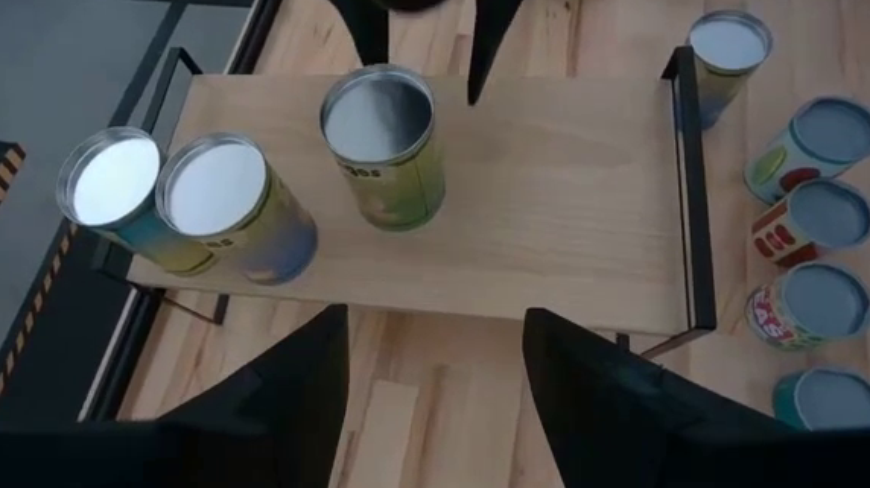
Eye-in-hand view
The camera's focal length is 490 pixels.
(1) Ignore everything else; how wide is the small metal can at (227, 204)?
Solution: about 6.0 cm
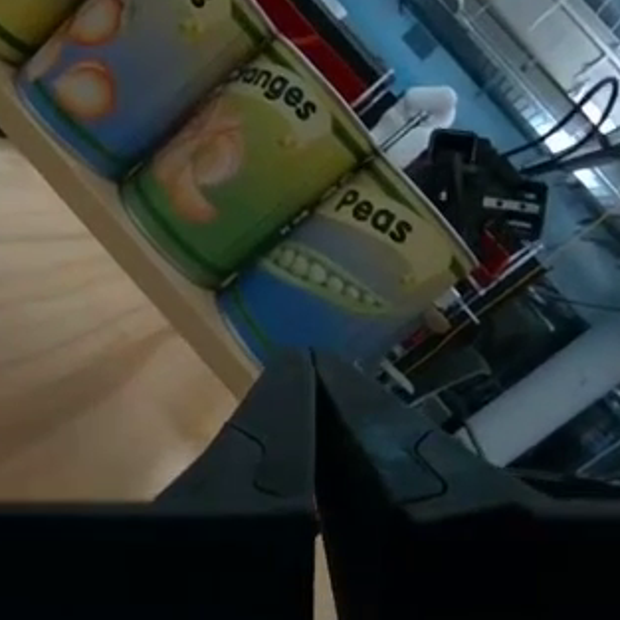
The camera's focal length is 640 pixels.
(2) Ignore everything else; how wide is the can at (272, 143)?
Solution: about 6.1 cm
